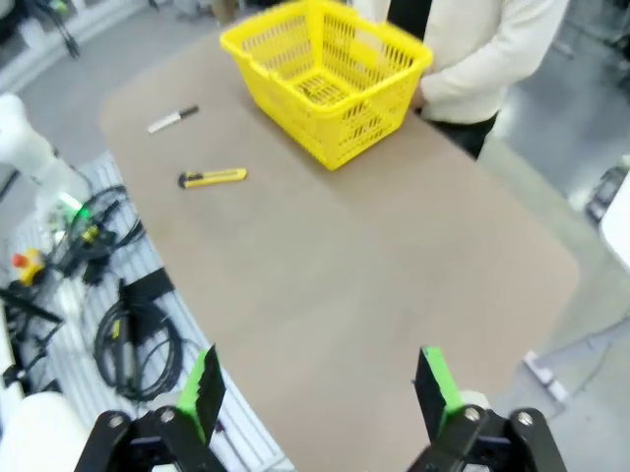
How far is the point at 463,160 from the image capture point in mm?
657

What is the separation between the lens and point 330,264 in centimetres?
58.6

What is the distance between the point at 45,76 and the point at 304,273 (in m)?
4.152

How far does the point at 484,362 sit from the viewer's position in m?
0.488

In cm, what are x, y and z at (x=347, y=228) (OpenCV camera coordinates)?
(5.6, -2.9, 61.1)

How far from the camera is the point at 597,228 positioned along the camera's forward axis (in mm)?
1526

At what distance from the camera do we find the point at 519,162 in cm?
173.9

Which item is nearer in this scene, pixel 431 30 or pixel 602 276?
pixel 431 30

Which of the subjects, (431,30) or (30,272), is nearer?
(431,30)

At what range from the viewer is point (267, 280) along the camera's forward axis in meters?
0.583

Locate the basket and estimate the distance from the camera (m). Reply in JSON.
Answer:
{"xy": [370, 124], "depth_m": 0.596}

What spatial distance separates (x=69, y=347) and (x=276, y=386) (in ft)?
1.878

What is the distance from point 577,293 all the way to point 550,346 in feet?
1.052

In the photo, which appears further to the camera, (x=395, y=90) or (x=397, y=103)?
(x=397, y=103)

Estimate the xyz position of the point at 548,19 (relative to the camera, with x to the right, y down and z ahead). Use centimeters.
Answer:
(41.5, -40.2, 44.4)

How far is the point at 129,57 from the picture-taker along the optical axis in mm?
2596

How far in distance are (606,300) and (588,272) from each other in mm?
182

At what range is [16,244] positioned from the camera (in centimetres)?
85.8
